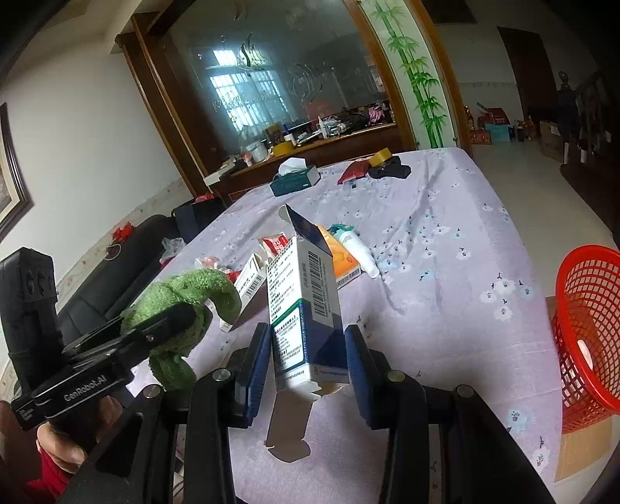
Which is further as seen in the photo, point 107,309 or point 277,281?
point 107,309

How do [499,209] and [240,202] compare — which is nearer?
[499,209]

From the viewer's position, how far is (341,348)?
106 millimetres

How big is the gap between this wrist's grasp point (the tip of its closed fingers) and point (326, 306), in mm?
27

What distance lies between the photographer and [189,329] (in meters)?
0.15

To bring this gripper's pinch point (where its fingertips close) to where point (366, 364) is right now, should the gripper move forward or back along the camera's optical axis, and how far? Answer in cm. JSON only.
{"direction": "back", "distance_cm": 4.2}

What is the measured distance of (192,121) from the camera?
4.121 feet

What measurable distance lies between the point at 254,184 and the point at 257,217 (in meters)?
0.67

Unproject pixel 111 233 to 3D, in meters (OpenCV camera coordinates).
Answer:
(-1.362, -0.243, 1.251)

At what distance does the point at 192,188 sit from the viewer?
1571 mm

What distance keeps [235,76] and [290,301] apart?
5.008 feet

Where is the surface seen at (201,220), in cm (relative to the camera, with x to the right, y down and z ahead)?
(-65.5, -30.2, 137.6)

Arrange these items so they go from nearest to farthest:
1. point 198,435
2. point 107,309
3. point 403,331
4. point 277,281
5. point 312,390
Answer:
point 198,435 → point 312,390 → point 277,281 → point 403,331 → point 107,309

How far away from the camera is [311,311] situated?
0.10 metres

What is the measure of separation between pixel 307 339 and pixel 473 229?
1.037 feet

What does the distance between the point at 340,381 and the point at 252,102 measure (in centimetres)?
147.3

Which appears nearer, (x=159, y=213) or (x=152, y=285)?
(x=152, y=285)

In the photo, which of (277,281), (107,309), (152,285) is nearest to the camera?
(277,281)

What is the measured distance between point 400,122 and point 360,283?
841 millimetres

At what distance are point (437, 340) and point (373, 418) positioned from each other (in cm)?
16.1

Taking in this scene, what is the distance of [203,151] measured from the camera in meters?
1.36

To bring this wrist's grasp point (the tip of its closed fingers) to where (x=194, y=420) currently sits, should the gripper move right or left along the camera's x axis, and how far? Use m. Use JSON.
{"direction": "left", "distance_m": 0.033}

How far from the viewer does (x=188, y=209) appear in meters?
1.34

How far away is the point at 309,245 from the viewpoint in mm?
128

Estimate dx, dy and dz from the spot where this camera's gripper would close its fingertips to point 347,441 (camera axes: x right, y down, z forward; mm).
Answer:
(32, 100, 20)

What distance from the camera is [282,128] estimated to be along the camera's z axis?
3.598 ft

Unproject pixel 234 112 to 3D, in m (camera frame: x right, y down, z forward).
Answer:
(-0.442, -0.968, 1.206)
